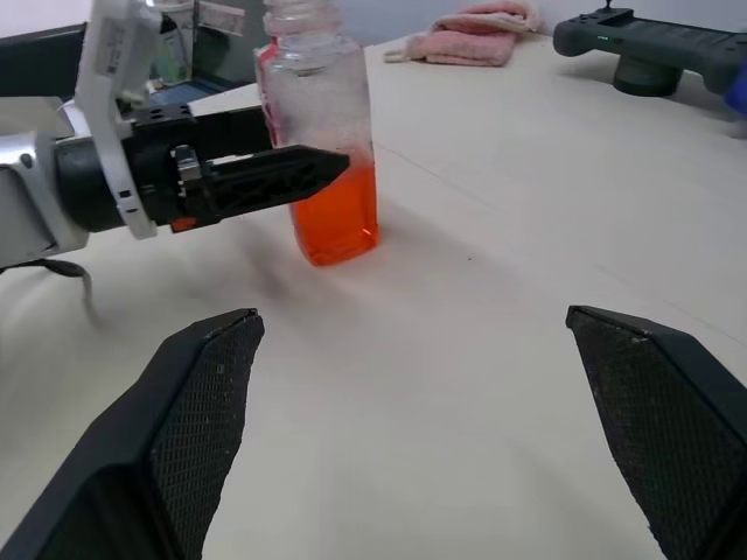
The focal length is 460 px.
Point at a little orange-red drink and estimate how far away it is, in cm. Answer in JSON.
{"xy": [337, 215], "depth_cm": 29.0}
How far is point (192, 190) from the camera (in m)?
0.218
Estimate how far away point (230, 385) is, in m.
0.083
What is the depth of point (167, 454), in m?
0.061
